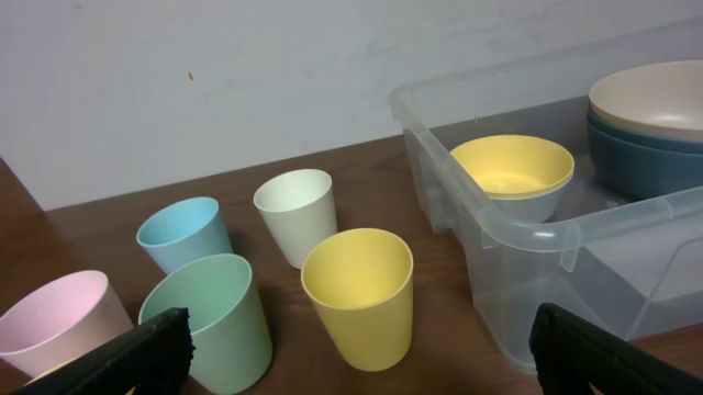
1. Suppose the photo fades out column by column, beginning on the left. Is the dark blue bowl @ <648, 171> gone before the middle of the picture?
no
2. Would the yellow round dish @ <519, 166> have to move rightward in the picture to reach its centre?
no
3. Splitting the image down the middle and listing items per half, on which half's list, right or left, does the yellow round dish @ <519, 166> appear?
right
